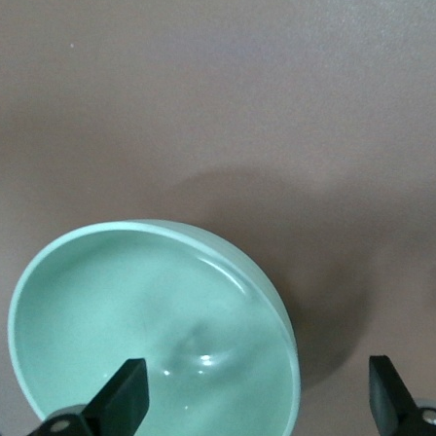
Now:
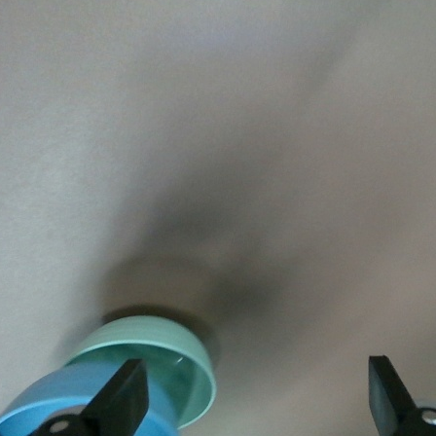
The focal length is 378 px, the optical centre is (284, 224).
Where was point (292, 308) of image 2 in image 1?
out of view
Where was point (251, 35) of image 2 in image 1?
out of view
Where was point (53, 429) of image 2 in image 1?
on the gripper
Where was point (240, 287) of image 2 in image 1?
[384, 231]
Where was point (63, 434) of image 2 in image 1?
on the gripper
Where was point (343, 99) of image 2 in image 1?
out of view
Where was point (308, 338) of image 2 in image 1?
out of view
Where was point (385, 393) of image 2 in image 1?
on the gripper
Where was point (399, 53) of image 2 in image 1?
out of view
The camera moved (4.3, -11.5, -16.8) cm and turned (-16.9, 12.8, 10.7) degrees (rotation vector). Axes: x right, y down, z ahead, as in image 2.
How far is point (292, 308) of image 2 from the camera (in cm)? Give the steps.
Match in image 1: out of view, so can't triangulate
Depth by eye: about 37.1 cm
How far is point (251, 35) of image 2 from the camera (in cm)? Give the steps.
Match in image 1: out of view, so can't triangulate
Depth by eye: about 23.9 cm
